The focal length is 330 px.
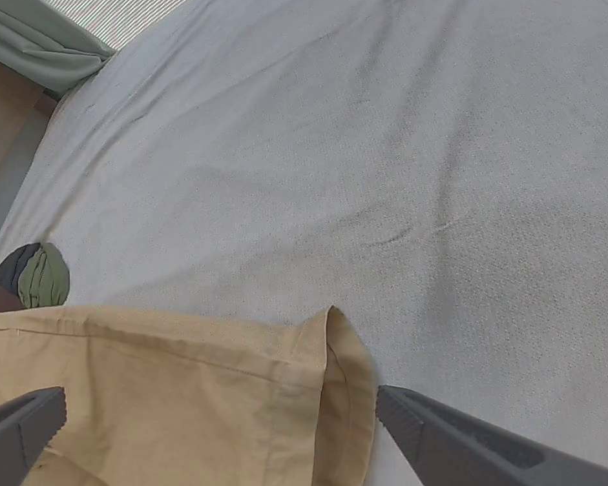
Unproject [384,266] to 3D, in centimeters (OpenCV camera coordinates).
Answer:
(5.7, 1.7, 24.0)

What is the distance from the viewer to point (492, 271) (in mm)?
206

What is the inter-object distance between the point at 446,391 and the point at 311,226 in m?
0.16

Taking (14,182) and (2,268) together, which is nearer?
(2,268)

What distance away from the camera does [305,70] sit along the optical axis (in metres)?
0.38

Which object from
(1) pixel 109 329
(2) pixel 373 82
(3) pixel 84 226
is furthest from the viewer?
(3) pixel 84 226

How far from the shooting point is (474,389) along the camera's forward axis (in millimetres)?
183

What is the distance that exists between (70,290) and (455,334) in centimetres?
49.4

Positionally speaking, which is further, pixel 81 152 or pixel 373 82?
pixel 81 152

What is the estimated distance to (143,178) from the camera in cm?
44.5

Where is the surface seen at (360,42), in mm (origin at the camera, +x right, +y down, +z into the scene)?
(74, -228, 355)

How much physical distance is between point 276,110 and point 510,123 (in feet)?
0.79

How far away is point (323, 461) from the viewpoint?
0.20 m

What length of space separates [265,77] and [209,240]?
23.7cm

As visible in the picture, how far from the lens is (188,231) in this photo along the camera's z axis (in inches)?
13.73

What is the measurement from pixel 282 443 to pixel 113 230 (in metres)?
0.39

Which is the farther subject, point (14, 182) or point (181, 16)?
point (14, 182)

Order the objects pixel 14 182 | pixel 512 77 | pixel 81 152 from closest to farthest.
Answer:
pixel 512 77 < pixel 81 152 < pixel 14 182

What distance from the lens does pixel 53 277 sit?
1.394 ft

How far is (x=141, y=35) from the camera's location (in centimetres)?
87.7

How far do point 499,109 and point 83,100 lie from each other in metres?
1.09

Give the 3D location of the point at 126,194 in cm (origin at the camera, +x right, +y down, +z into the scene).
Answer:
(-26.2, -7.2, 44.9)

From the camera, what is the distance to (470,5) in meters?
0.30
